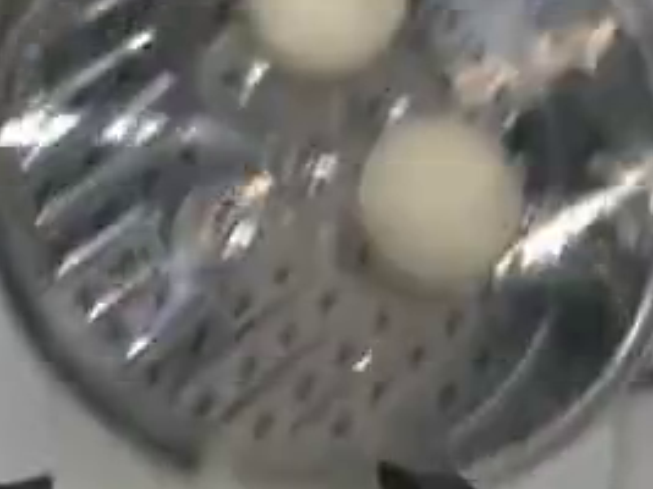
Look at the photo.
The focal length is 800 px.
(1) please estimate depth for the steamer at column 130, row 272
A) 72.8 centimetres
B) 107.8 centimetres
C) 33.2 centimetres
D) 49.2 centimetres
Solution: C) 33.2 centimetres
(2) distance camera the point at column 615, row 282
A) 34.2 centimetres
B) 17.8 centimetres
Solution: A) 34.2 centimetres
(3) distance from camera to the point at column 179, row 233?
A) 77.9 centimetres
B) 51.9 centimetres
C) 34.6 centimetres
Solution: C) 34.6 centimetres
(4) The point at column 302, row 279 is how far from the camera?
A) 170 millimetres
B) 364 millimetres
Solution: B) 364 millimetres
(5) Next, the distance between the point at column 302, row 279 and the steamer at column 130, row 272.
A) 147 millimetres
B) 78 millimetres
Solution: B) 78 millimetres
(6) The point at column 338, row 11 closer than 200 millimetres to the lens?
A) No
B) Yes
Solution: A) No
